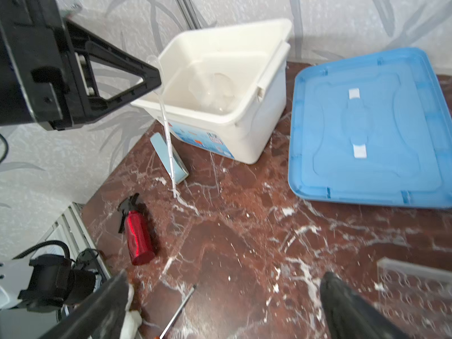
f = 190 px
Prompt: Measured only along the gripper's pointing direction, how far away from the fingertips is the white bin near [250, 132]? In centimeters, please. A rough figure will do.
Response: 28 cm

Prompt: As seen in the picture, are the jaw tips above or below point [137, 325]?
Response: above

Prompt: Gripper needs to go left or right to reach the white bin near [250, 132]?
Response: right

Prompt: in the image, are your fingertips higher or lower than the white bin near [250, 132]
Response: lower

